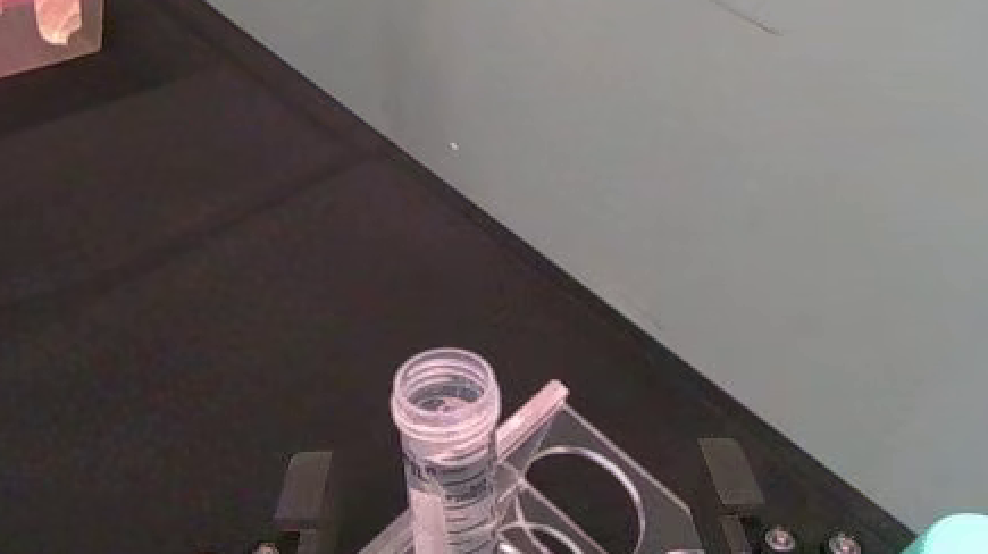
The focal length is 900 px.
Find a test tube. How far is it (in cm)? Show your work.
Position in the image: (446, 389)
Edges: (411, 508), (495, 507)
Apparent size = √((495 − 411)² + (508 − 507)²) = 84 px
Real size ≈ 1.5 cm
Distance = focal length × real size ÷ apparent size = 900 × 1.5 ÷ 84 = 16.1 cm
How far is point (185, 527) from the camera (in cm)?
25.0
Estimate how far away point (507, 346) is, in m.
0.332
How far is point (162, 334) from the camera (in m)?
0.297
